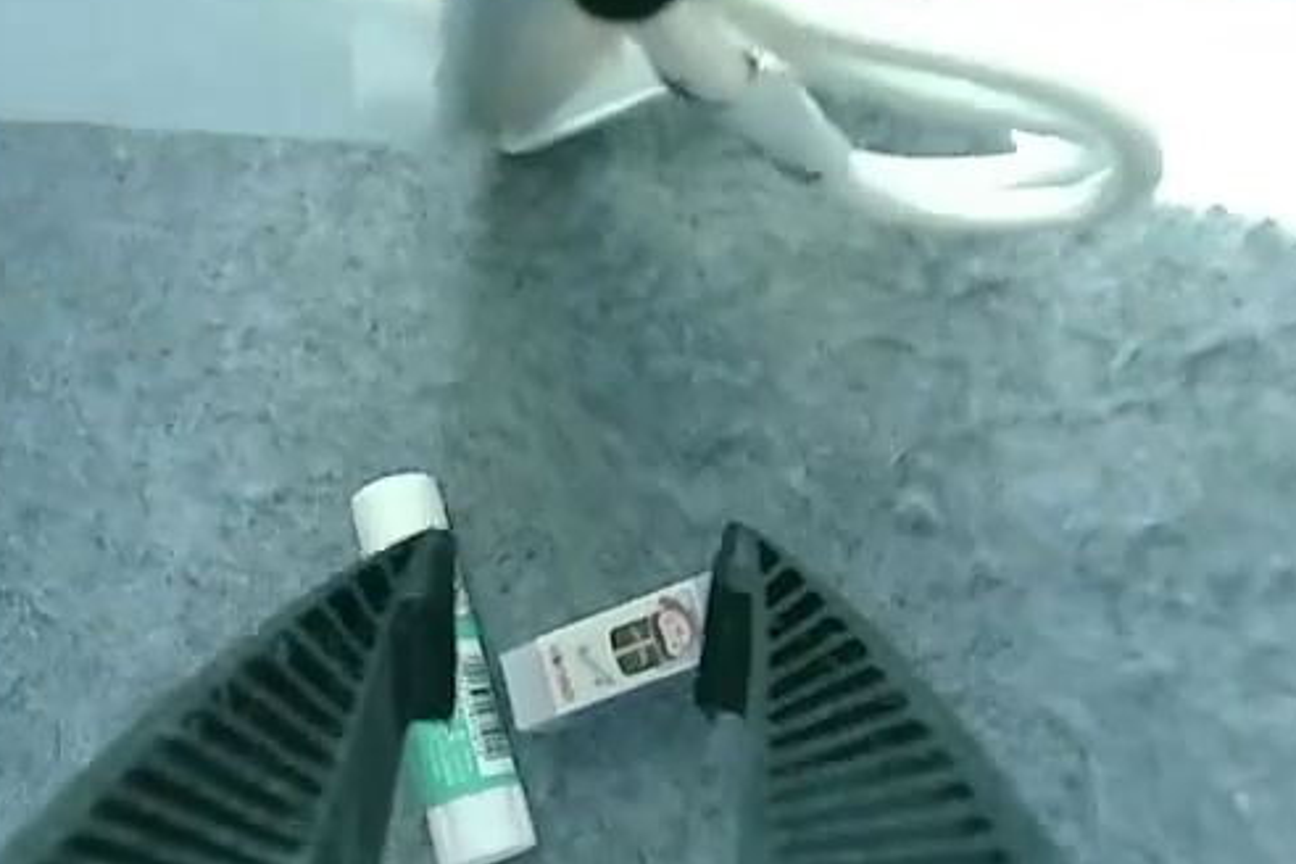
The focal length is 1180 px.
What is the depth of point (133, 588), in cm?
30.1
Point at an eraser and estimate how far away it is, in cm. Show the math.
Pixel: (612, 651)
Edge pixels: (597, 614), (627, 690)
Span in the image = sqrt((627 - 597)^2 + (690 - 614)^2) = 82 px
Physical span ≈ 1.5 cm
Distance from the camera = focal length * physical span / span in the image = 1180 * 1.5 / 82 = 21.6 cm
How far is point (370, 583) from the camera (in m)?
0.12
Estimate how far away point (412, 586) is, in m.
0.12
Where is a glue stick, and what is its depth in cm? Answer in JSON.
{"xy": [470, 767], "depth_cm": 23.2}
